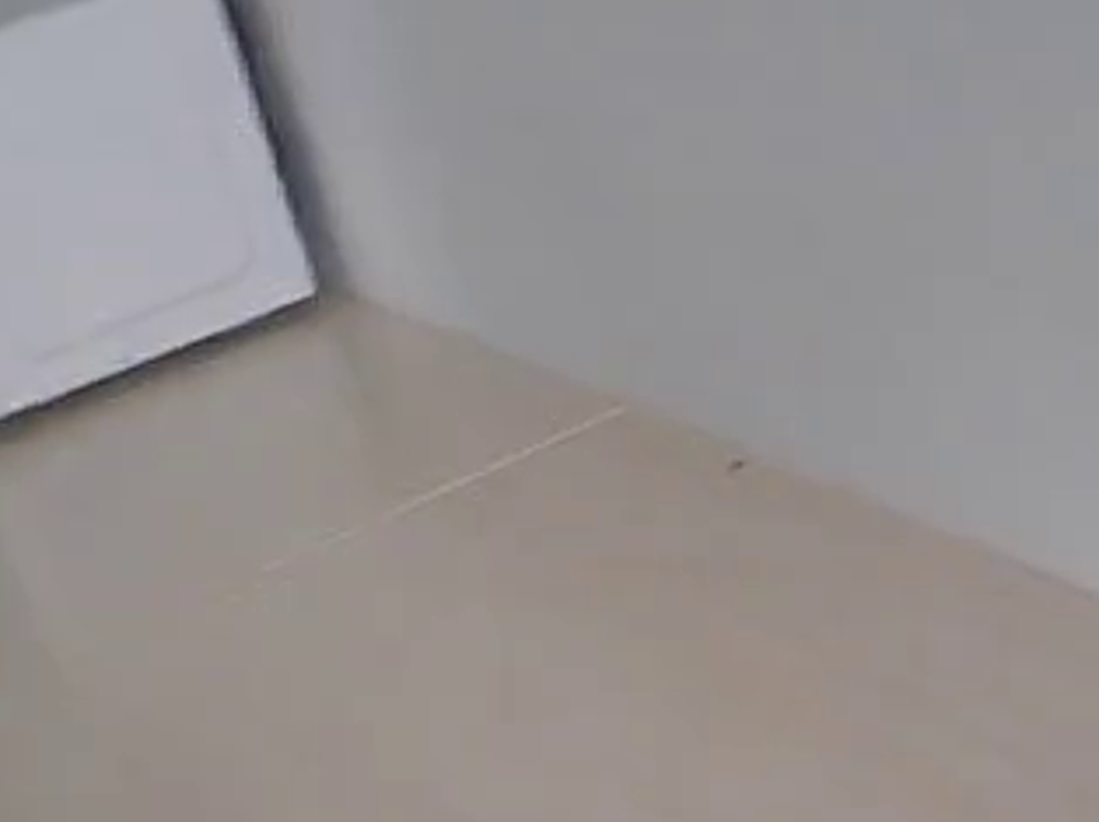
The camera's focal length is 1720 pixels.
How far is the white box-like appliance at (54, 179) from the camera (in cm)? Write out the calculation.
Actual size ~ 24.8 cm
Opposite edges: (1, 25), (121, 372)
Size in the image = sqrt((121 - 1)**2 + (372 - 25)**2) = 367 px
Depth = focal length * actual size / size in the image = 1720 * 24.8 / 367 = 116.2 cm
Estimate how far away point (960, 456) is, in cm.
76.4
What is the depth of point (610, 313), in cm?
98.0
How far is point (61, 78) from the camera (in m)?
1.204
